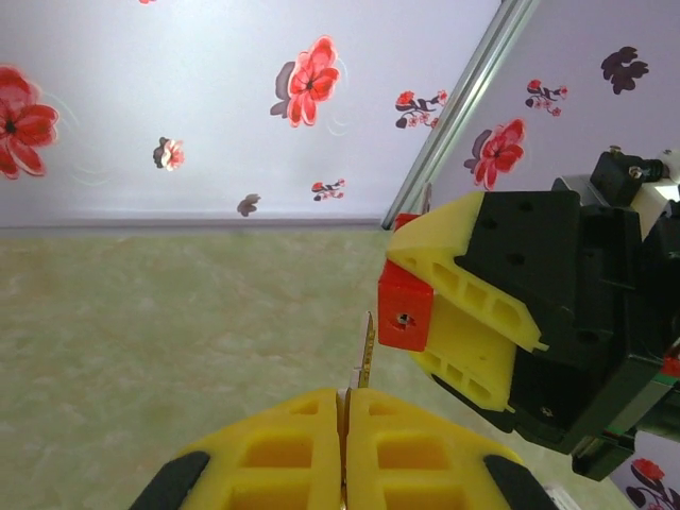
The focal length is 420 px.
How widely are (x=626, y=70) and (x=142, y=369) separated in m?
0.661

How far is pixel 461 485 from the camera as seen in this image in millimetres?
57

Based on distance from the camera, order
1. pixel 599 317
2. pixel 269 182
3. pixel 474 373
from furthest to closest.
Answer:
pixel 269 182, pixel 474 373, pixel 599 317

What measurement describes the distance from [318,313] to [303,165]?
0.777 ft

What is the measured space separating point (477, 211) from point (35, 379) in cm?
38.6

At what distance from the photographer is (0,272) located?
1.357 ft

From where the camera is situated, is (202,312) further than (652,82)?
No

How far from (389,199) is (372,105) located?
0.695ft

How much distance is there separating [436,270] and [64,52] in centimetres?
44.0

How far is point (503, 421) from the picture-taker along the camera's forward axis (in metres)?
0.163

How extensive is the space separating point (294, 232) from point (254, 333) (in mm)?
228

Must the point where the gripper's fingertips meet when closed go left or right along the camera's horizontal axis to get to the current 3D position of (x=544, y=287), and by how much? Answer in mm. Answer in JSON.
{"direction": "right", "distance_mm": 59}

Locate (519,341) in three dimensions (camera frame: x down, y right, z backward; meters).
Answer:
(0.028, 0.058, -0.134)

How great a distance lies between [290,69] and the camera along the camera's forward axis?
1.727 feet

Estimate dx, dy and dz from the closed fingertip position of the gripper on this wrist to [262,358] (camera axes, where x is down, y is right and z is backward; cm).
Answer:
(8.4, -8.6, -36.2)

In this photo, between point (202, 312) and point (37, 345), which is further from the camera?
point (202, 312)

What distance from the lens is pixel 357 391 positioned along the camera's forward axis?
0.287 feet

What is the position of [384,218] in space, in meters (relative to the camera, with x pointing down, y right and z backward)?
(-0.072, 0.087, -0.828)

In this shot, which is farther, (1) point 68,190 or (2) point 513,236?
(1) point 68,190

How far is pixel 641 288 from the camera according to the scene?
121 millimetres

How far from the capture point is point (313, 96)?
0.569 meters

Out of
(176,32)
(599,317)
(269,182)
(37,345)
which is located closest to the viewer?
(599,317)

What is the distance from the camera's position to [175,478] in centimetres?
5.7

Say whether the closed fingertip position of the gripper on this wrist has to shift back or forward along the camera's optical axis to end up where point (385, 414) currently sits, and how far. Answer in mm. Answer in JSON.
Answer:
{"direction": "back", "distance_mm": 18}

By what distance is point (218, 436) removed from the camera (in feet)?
0.230

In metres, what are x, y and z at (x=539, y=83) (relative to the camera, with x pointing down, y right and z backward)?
(-0.253, 0.294, -0.611)

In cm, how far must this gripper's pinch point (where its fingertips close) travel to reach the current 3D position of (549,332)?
6.9
